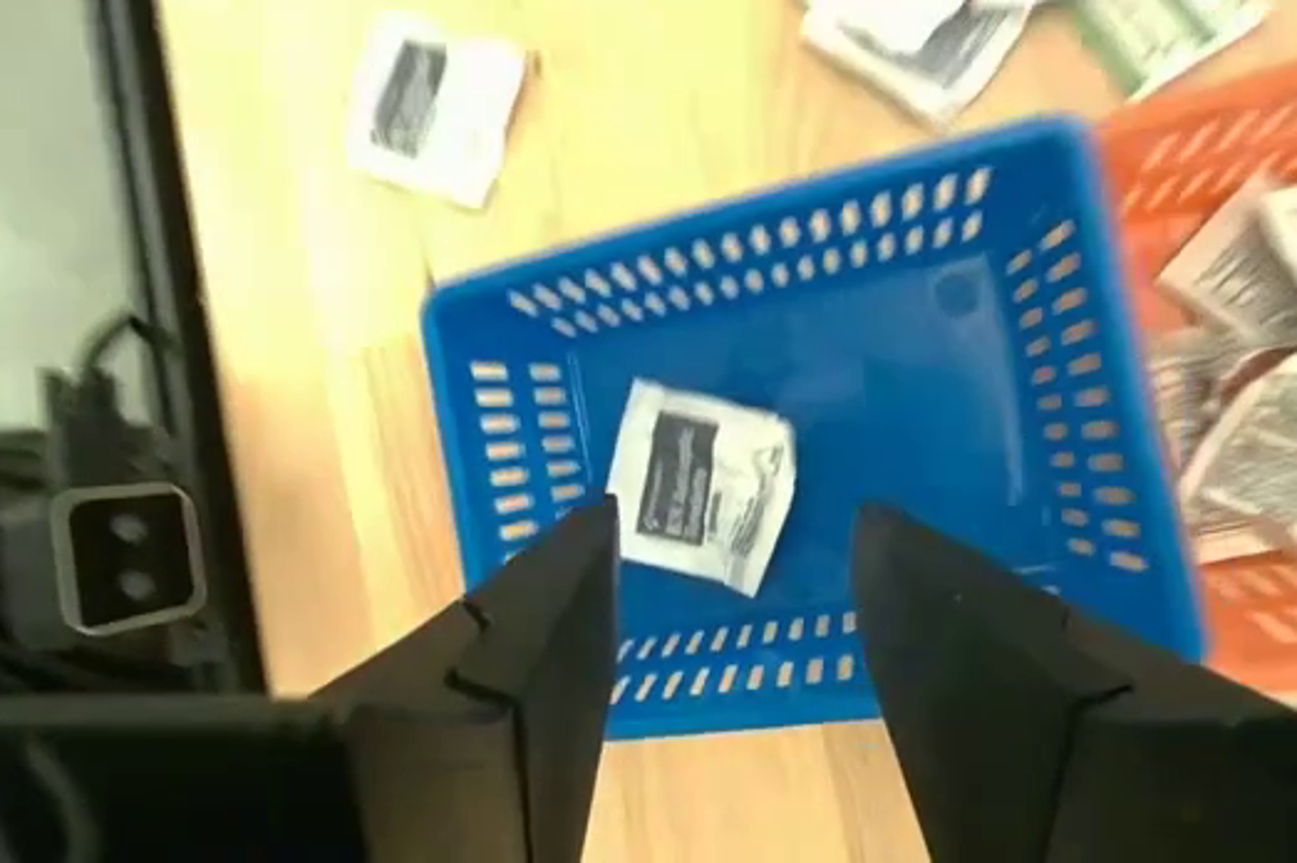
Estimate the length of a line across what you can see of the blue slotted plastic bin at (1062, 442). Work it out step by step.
Actual size ≈ 11.2 cm
Edge pixels: (742, 201), (863, 718)
Size in the image = sqrt((863 - 742)^2 + (718 - 201)^2) = 531 px
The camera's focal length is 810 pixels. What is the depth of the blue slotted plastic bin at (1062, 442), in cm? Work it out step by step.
Distance from the camera = focal length * actual size / size in the image = 810 * 11.2 / 531 = 17.1 cm
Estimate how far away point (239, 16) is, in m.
0.28
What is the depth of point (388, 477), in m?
0.26
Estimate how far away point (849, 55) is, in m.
0.22
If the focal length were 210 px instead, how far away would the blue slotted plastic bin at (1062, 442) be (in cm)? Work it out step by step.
Distance from the camera = focal length * actual size / size in the image = 210 * 11.2 / 531 = 4.4 cm
